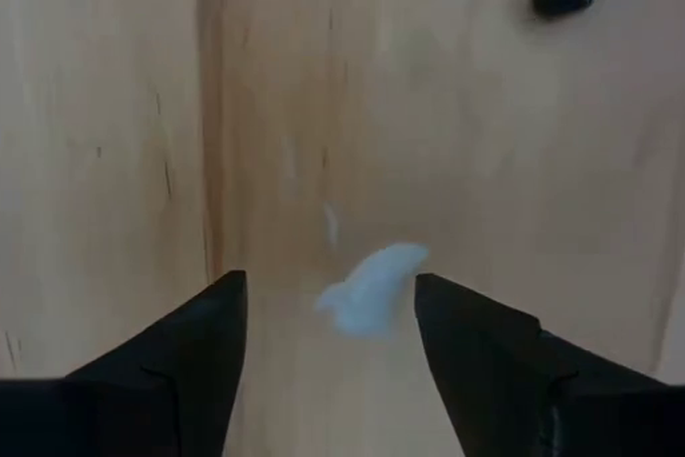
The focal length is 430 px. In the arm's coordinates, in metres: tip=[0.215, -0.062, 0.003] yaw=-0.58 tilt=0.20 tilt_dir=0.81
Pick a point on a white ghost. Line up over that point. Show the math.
White ghost: at (361, 297)
Where the gripper would land: (337, 278)
Offset right in the image ~ 0.007 m
Offset up in the image ~ -0.005 m
Image right, in the arm's axes = (cos(yaw), sin(yaw)) = (cos(-0.58), sin(-0.58)) = (0.836, -0.548)
Image up, in the arm's axes = (-sin(yaw), cos(yaw)) = (0.548, 0.836)
Move = offset right * image right + offset up * image up = 0.007 * (0.836, -0.548) + (-0.005) * (0.548, 0.836) = (0.003, -0.008) m
Target = tip + move = (0.215, -0.062) + (0.003, -0.008) = (0.218, -0.070) m
Distance to move = sqrt(0.003**2 + (-0.008)**2) = 0.009 m
Lined up before the move (within 0.02 m)? 0.009 < 0.02, so yes
